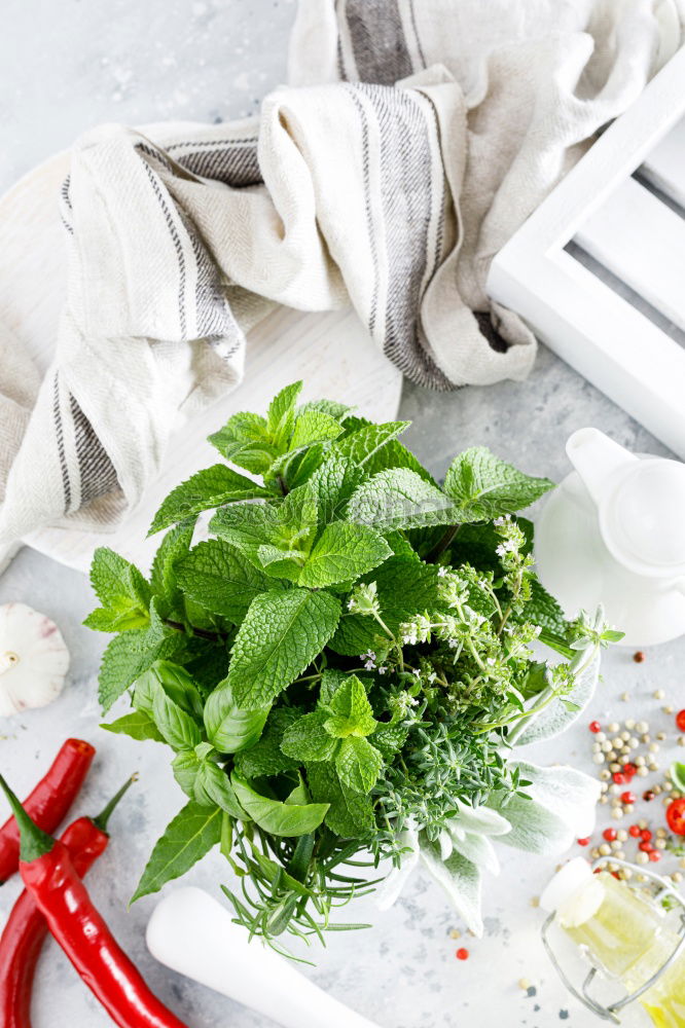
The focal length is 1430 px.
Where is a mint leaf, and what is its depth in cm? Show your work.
Pixel: (205, 494)
Opposite edges: (154, 515), (250, 478)
Span in pixels = √((250 − 154)² + (515 − 478)²) = 103 px
Actual span ≈ 4.3 cm
Distance from the camera = focal length × actual span / span in pixels = 1430 × 4.3 / 103 = 59.7 cm
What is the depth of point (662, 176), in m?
0.728
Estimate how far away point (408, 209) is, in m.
0.752
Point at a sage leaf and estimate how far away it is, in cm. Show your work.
Pixel: (180, 846)
Opposite edges: (132, 902), (215, 807)
Span in pixels = √((215 − 132)² + (902 − 807)²) = 126 px
Actual span ≈ 5.4 cm
Distance from the camera = focal length × actual span / span in pixels = 1430 × 5.4 / 126 = 61.3 cm
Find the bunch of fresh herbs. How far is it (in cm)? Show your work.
Pixel: (329, 654)
Opposite edges: (239, 917), (407, 424)
Span in pixels = √((407 − 239)² + (917 − 424)²) = 521 px
Actual span ≈ 21.2 cm
Distance from the camera = focal length × actual span / span in pixels = 1430 × 21.2 / 521 = 58.2 cm
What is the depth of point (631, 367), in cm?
70.5
